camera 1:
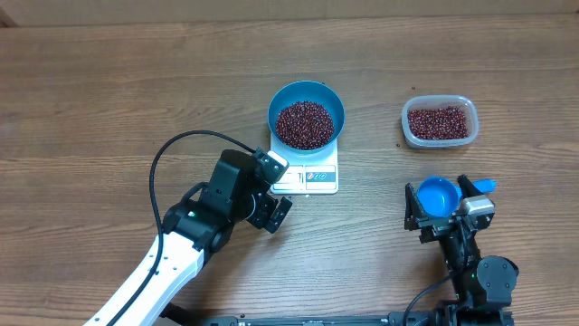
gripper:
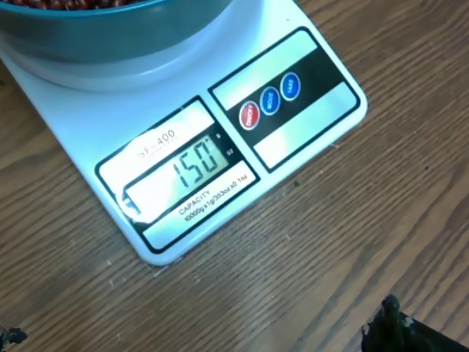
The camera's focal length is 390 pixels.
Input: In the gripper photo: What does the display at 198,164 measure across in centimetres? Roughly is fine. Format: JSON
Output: {"estimate_cm": 2}
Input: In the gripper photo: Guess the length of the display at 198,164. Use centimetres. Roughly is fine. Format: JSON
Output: {"estimate_cm": 5}
